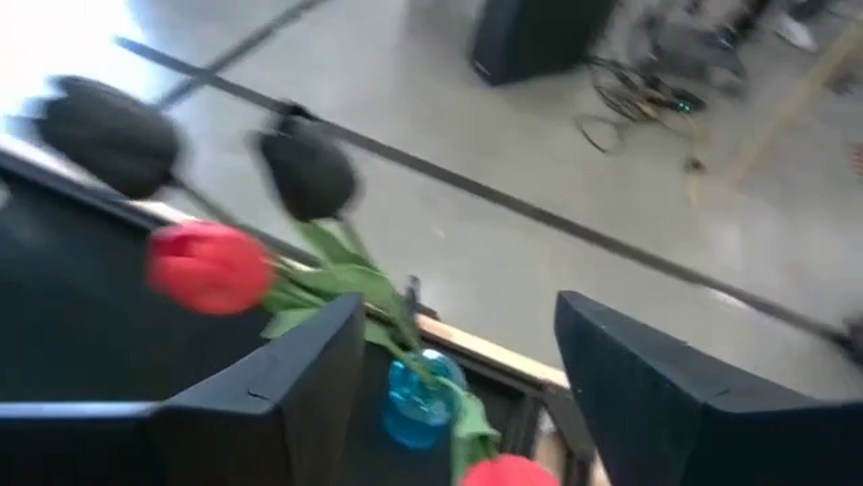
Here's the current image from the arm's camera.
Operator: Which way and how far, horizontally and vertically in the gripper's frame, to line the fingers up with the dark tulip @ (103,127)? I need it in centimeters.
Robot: 11.8 cm to the left and 3.9 cm up.
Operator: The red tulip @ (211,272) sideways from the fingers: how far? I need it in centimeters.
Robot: 9.2 cm to the left.
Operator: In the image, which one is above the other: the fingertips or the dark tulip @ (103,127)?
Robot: The dark tulip @ (103,127).
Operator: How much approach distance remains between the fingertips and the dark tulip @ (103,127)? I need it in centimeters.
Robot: 5.1 cm.
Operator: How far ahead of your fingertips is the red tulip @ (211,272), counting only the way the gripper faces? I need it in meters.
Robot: 0.052 m.
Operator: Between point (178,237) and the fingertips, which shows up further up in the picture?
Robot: Point (178,237).
